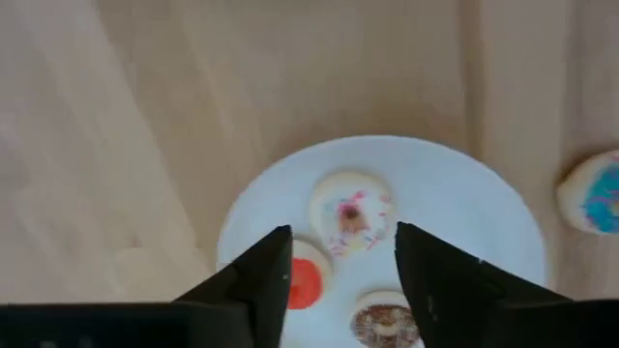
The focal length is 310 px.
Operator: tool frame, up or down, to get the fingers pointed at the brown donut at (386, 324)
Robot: Down
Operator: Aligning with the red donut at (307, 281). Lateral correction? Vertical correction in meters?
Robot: 0.014 m to the left, then 0.094 m down
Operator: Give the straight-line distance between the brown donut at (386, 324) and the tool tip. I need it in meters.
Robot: 0.163 m
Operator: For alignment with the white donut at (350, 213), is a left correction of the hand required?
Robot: Nope
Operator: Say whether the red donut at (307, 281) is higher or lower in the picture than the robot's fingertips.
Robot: Lower
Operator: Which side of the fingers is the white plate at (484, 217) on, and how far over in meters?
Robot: 0.096 m to the right
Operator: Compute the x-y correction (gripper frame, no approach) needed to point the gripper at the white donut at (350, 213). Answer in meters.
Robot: 0.016 m to the right, then 0.040 m down
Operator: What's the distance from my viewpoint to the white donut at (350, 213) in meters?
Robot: 0.213 m
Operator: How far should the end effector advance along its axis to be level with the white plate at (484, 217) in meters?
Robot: 0.077 m
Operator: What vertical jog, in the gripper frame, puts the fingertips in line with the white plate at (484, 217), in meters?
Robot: 0.034 m down
